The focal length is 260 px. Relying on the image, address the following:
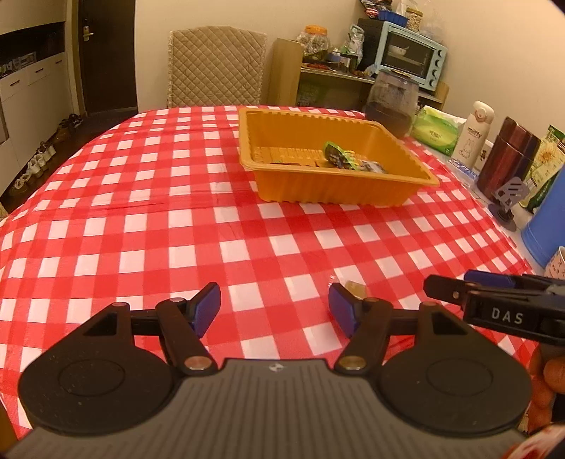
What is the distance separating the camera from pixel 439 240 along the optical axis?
0.326m

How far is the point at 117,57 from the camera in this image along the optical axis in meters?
2.033

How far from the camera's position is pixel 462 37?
85.2cm

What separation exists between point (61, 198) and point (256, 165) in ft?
0.951

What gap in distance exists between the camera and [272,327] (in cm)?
21.4

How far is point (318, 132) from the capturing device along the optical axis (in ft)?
1.473

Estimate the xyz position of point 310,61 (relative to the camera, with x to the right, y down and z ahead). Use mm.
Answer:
(166, -755, 1060)

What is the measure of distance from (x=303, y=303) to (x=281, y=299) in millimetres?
21

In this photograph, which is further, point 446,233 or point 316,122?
point 316,122

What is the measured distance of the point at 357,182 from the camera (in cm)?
31.1

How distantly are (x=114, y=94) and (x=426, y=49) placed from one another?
297.6 cm

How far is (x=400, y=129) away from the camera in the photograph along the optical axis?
1.865ft

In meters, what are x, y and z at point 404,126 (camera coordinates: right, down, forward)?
(0.320, -0.238, 0.565)

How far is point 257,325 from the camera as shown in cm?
21.4

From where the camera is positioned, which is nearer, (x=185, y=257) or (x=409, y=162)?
(x=185, y=257)

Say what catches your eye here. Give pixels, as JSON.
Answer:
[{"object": "clear-wrapped candy", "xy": [353, 288]}]

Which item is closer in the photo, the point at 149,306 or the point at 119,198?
the point at 149,306

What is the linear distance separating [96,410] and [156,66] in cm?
145.9
